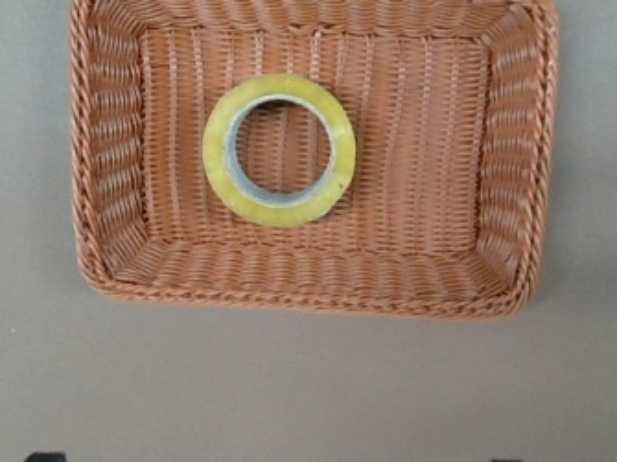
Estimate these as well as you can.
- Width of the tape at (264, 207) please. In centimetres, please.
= 11.2
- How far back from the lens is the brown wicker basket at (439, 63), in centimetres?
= 55.7
